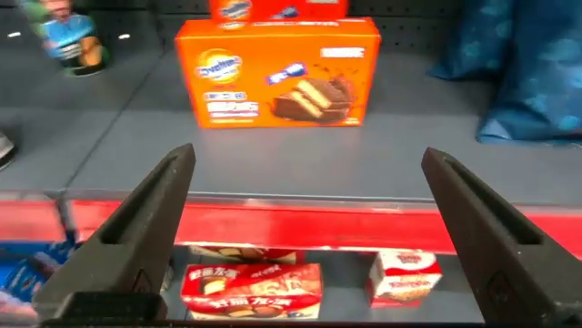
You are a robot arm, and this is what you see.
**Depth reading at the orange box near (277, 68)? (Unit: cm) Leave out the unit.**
27.4

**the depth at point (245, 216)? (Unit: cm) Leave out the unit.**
25.8

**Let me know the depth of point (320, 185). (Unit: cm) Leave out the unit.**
26.7

